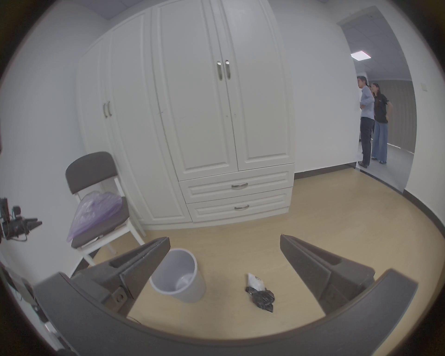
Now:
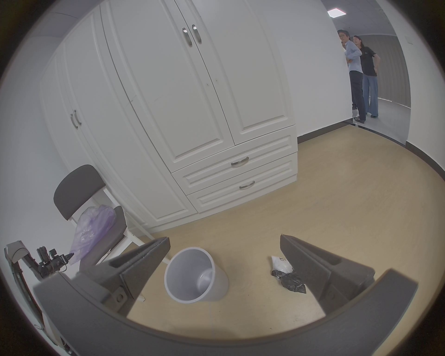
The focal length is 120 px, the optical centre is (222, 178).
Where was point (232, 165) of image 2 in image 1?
[232, 187]
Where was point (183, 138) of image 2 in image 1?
[196, 155]
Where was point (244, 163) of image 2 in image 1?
[243, 188]
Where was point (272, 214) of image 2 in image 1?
[258, 238]
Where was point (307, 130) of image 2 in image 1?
[307, 169]
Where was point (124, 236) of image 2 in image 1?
[123, 226]
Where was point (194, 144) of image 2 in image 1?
[204, 162]
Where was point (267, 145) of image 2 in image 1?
[266, 176]
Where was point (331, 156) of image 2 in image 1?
[325, 196]
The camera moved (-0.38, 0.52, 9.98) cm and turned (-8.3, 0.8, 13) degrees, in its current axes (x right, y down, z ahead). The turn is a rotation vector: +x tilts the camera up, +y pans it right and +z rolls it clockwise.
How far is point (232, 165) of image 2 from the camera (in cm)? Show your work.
In image 1: (232, 187)
Lens distortion: small
Without the rotation = (232, 187) rotated by (8.3, -0.8, -13) degrees = (230, 167)
Disparity in x = 230 - 232 = -2 px, too small to triangulate
Estimated depth ~ 70.3 cm
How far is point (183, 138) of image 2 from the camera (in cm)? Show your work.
In image 1: (196, 155)
Lens distortion: small
Without the rotation = (196, 155) rotated by (8.3, -0.8, -13) degrees = (187, 143)
Disparity in y = 143 - 138 = 5 px, too small to triangulate
Estimated depth ~ 58.2 cm
